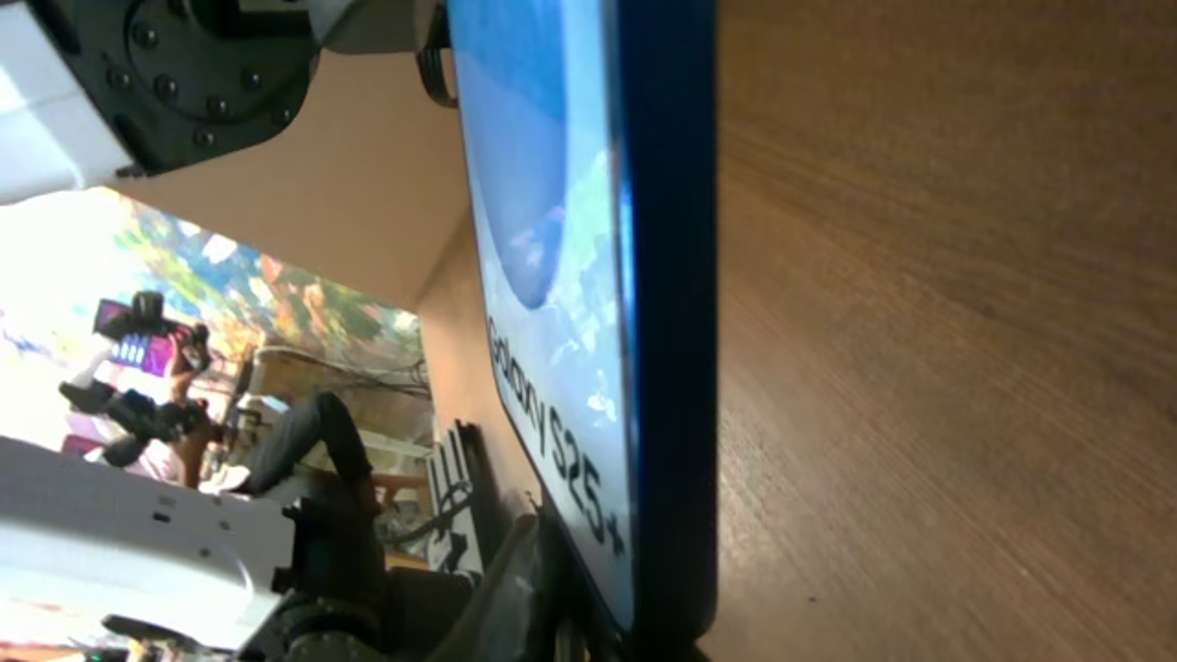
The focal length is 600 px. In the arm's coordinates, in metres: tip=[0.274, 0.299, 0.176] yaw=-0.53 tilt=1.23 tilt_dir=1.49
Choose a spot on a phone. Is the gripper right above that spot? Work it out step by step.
Phone: pixel (602, 350)
Spot straight below the gripper: (1034, 641)
Gap right in the picture ≈ 0.045 m (as if seen from straight overhead; perspective puts the point's pixel left of the landing spot)
Gap up in the picture ≈ 0.002 m
Picture right, in the arm's axes = (cos(yaw), sin(yaw)) = (cos(-0.53), sin(-0.53)) = (0.863, -0.506)
Picture up, in the arm's axes = (-sin(yaw), cos(yaw)) = (0.506, 0.863)
Move = gap right · picture right + gap up · picture up = 0.045 · (0.863, -0.506) + 0.002 · (0.506, 0.863) = (0.040, -0.021) m
Target = tip + move = (0.274, 0.299) + (0.040, -0.021) = (0.314, 0.278) m
Length of the move = √(0.040² + (-0.021)²) = 0.045 m
Lined up (within 0.02 m)? 0.045 ≥ 0.02, so no
